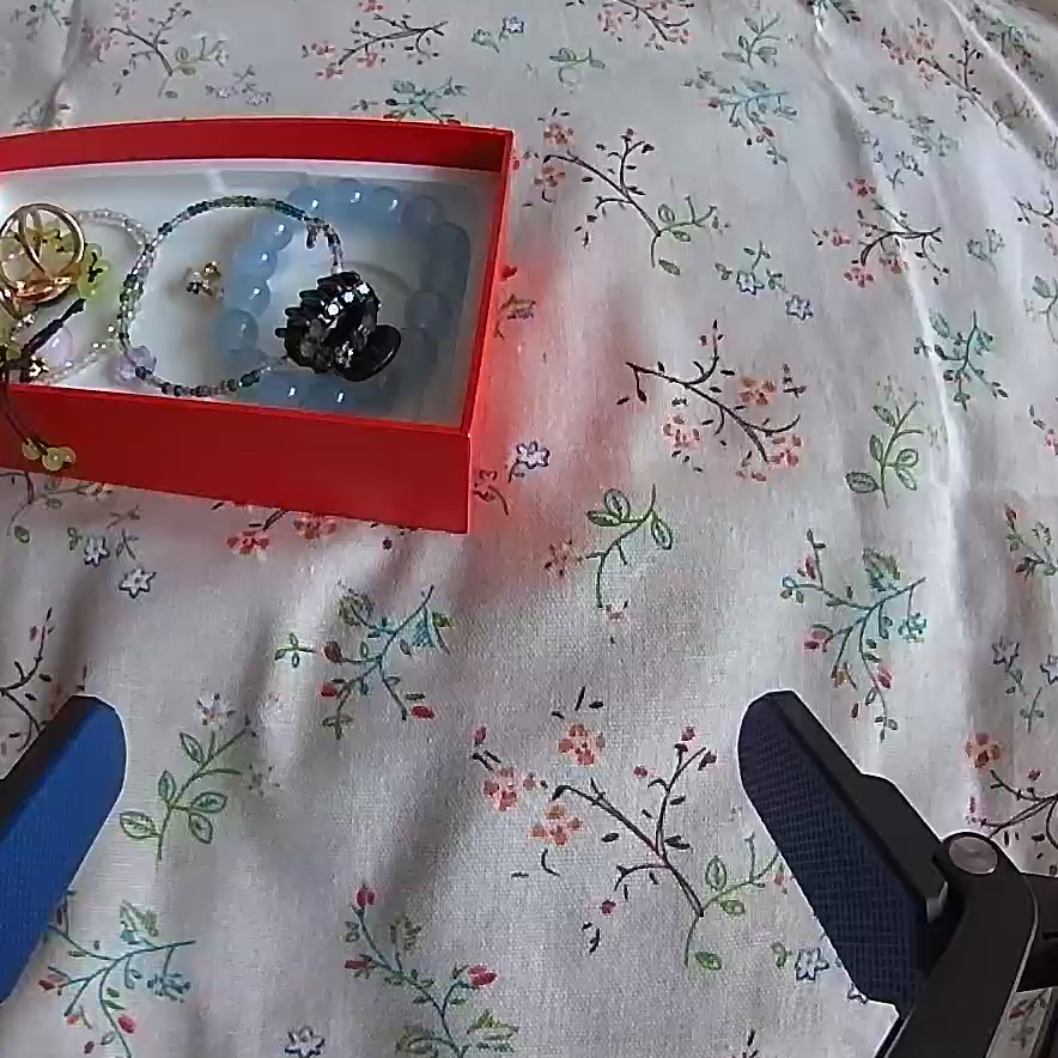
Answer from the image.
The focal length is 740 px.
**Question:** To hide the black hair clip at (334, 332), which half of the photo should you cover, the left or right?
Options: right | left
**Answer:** left

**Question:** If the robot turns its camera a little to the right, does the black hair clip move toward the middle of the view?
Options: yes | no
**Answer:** no

